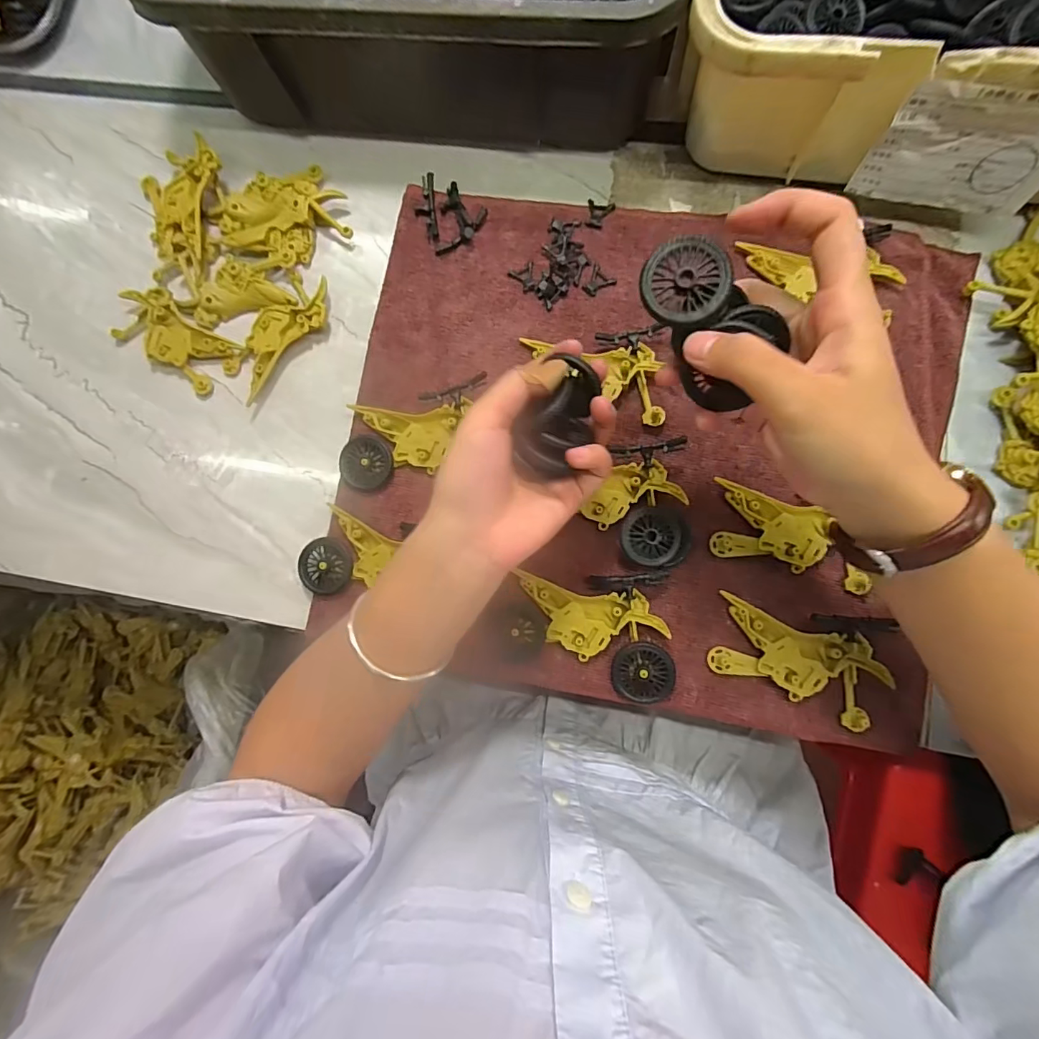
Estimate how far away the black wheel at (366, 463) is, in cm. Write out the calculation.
Edge pixels: (366, 433), (366, 494)
Actual size ≈ 4.2 cm
Apparent size = 494 - 433 = 61 px
Focal length ≈ 490 px
Distance = focal length * actual size / apparent size = 490 * 4.2 / 61 = 33.7 cm
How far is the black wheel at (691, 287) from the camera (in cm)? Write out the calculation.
Edge pixels: (639, 281), (734, 281)
Actual size ≈ 4.1 cm
Apparent size = 734 - 639 = 95 px
Distance = focal length * actual size / apparent size = 490 * 4.1 / 95 = 21.1 cm
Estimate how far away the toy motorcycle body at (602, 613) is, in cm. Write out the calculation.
Edge pixels: (515, 574), (671, 636)
Actual size ≈ 10.7 cm
Apparent size = sqrt((671 - 515)^2 + (636 - 574)^2) = 168 px
Distance = focal length * actual size / apparent size = 490 * 10.7 / 168 = 31.2 cm
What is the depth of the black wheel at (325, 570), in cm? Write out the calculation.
Edge pixels: (326, 536), (326, 597)
Actual size ≈ 4.2 cm
Apparent size = 597 - 536 = 61 px
Distance = focal length * actual size / apparent size = 490 * 4.2 / 61 = 33.7 cm
